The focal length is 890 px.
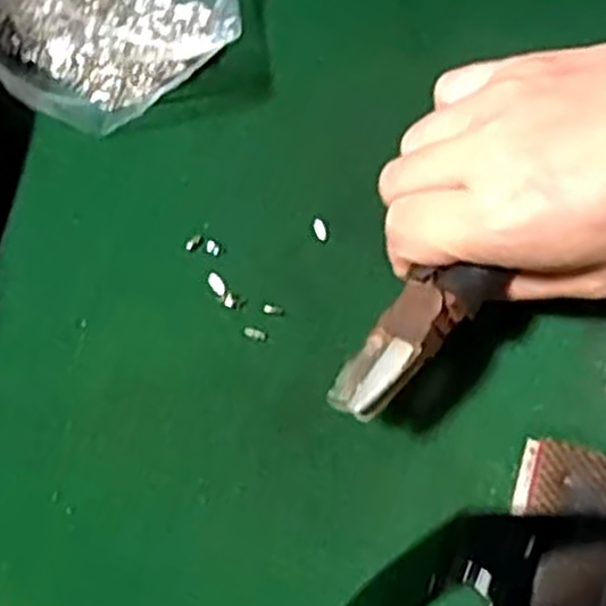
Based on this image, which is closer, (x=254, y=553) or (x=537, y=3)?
(x=254, y=553)

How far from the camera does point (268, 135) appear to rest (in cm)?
31.1

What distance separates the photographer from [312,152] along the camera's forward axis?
1.020 feet

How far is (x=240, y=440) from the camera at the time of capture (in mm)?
289

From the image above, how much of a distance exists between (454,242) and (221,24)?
11.7 centimetres

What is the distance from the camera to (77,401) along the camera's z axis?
289 mm

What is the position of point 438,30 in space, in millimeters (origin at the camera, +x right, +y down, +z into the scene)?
(49, -100, 321)

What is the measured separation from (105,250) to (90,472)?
2.84 inches

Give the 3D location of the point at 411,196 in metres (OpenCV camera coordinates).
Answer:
(0.032, -0.032, 0.269)

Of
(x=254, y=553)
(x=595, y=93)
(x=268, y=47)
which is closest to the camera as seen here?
(x=595, y=93)

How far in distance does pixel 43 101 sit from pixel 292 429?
5.55 inches

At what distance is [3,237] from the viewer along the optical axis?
11.68 inches

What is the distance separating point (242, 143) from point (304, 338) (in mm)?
72

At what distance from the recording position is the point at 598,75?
0.250 meters

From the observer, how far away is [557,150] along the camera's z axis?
241 millimetres

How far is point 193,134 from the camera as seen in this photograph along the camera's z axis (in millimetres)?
310

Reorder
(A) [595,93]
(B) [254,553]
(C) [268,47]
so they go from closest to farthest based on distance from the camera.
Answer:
(A) [595,93]
(B) [254,553]
(C) [268,47]

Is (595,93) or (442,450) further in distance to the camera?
(442,450)

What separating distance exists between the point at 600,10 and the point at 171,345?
7.68 inches

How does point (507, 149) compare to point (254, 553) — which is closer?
point (507, 149)

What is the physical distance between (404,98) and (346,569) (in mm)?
159

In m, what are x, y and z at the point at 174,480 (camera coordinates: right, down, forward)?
(-0.041, 0.055, 0.286)

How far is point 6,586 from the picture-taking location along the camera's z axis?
0.921ft
